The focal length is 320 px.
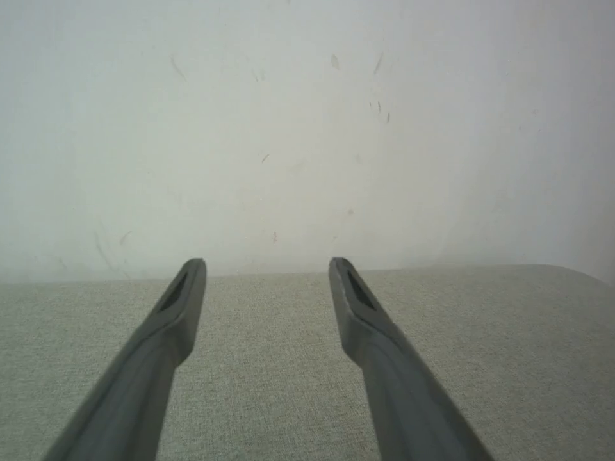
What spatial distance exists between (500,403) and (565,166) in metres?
0.588

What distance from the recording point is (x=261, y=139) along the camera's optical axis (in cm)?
44.1

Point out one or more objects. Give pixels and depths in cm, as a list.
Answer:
- white wall (254,128): 43.1 cm

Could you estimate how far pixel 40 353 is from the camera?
245 mm

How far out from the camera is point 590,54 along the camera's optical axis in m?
0.552

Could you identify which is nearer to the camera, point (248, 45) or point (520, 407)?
point (520, 407)

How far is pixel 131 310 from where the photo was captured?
0.318 m

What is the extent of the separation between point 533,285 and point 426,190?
0.697ft

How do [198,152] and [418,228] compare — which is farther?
[418,228]

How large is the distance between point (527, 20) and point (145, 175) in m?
0.614

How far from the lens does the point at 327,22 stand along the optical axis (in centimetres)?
40.1

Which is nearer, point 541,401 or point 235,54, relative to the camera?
point 541,401

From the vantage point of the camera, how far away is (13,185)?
0.365 meters

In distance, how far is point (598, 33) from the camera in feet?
1.765

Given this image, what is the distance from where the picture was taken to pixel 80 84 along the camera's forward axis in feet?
1.125

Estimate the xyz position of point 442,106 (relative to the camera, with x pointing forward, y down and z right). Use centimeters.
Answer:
(50.7, -19.4, 21.0)

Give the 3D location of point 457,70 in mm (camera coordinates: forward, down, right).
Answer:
(488, -242, 225)

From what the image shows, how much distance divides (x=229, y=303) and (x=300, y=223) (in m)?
0.210
